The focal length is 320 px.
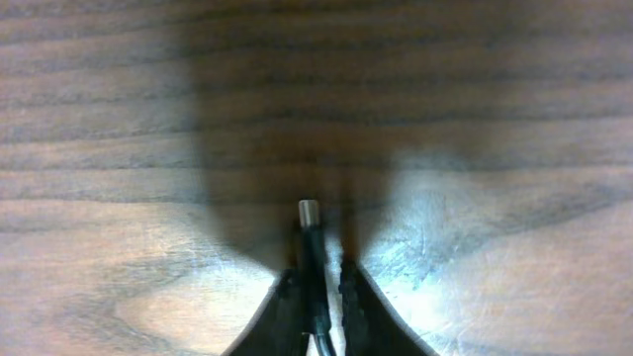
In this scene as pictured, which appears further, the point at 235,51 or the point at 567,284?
the point at 567,284

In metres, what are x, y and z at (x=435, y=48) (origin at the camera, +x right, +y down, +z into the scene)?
(0.025, -0.027, 0.066)

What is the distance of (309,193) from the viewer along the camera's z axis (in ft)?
0.27

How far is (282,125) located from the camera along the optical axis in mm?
75

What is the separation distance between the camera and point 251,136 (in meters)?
0.08

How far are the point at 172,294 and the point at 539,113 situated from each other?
0.370ft

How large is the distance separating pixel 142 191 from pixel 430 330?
0.319 ft

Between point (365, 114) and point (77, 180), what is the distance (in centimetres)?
7.7

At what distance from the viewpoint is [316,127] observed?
7.5 centimetres

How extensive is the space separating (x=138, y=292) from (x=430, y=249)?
91 millimetres

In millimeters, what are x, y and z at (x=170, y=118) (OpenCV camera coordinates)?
(-34, -14, 76)

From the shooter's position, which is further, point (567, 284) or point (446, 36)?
point (567, 284)

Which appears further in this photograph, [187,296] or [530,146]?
[187,296]

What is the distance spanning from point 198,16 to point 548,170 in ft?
0.29

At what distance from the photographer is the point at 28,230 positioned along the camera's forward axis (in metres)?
0.09

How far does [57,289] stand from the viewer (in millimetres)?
104

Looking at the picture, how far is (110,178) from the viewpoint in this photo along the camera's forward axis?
0.275 feet

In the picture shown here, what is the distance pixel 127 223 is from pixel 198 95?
45 millimetres

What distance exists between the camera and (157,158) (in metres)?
0.08

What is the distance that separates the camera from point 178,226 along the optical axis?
9.0 centimetres

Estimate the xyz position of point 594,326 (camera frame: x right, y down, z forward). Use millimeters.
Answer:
(87, 47, 99)
